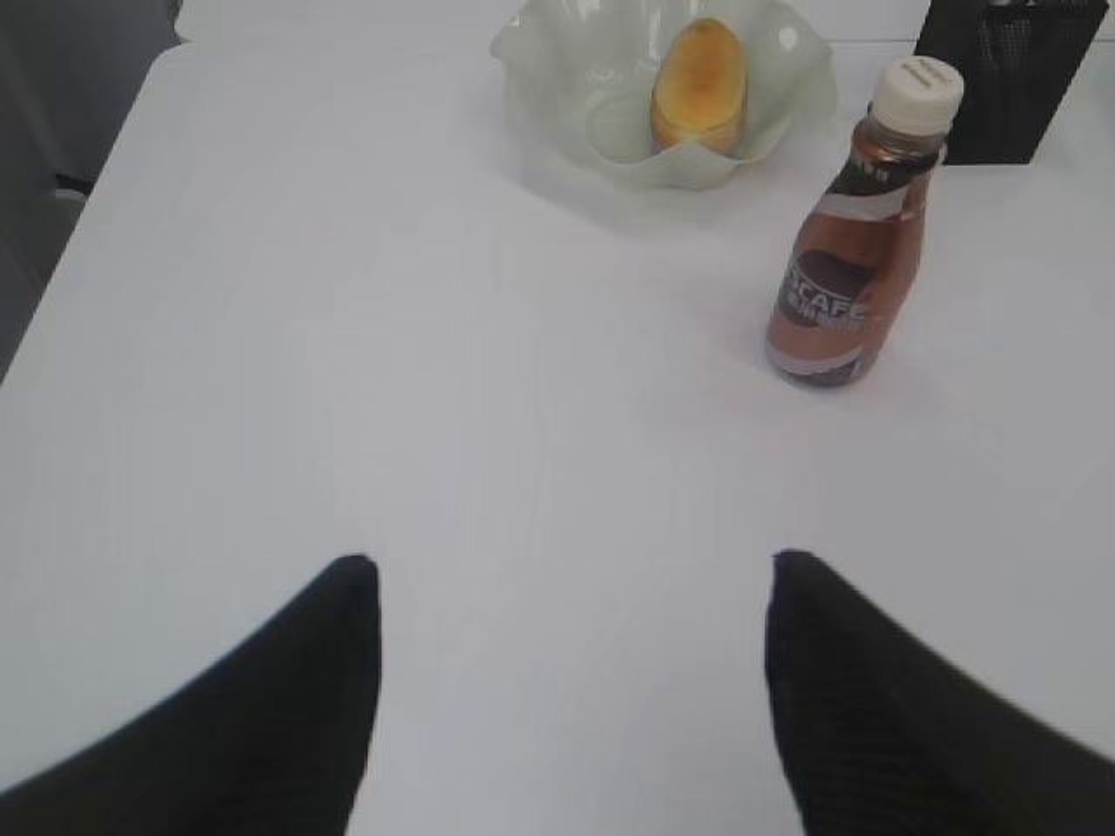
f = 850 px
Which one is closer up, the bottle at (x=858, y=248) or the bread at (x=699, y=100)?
bottle

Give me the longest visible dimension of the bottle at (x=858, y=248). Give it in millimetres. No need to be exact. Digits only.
158

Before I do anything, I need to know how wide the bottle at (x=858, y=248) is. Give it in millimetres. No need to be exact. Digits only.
46

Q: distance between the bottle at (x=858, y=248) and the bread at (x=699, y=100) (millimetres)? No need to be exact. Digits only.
170

